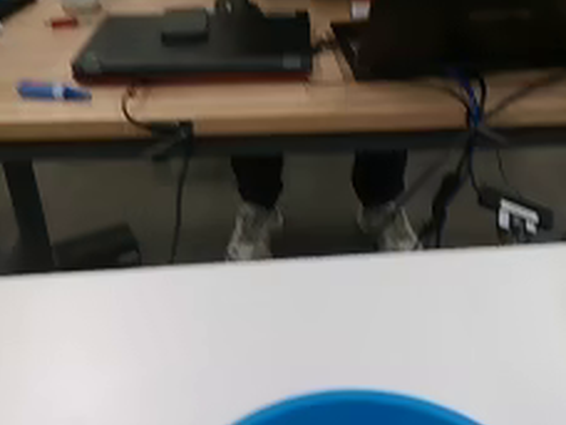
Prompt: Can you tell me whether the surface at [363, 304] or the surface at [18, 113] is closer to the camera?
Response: The surface at [363, 304].

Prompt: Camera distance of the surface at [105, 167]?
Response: 245.8 centimetres.

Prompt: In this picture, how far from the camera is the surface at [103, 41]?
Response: 120.0 centimetres.

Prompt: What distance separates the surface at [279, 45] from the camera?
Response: 117.0 centimetres.

